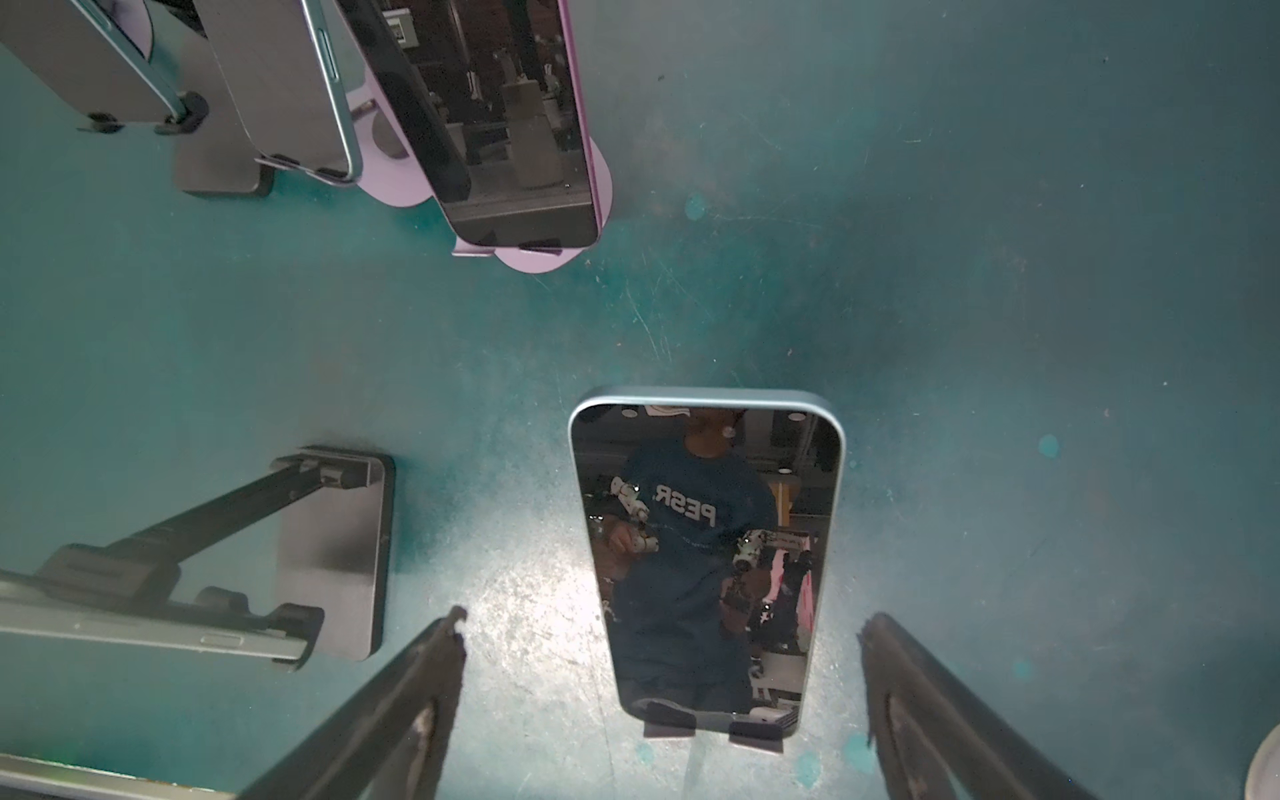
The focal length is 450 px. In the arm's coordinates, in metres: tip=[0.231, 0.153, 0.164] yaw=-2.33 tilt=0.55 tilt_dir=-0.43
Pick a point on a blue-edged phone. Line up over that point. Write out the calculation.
Blue-edged phone: pixel (707, 553)
Going straight down, the gripper lands at: (686, 572)
Offset right in the image ≈ 0.007 m
Offset up in the image ≈ 0.006 m
Image right, in the arm's axes = (cos(yaw), sin(yaw)) = (cos(-2.33), sin(-2.33)) = (-0.688, -0.725)
Image up, in the arm's axes = (-sin(yaw), cos(yaw)) = (0.725, -0.688)
Move = offset right · image right + offset up · image up = 0.007 · (-0.688, -0.725) + 0.006 · (0.725, -0.688) = (0.000, -0.009) m
Target = tip + move = (0.231, 0.153) + (0.000, -0.009) = (0.231, 0.144) m
Length of the move = √(0.000² + (-0.009)²) = 0.009 m
Lined up to begin with (within 0.02 m)? 0.009 < 0.02, so yes
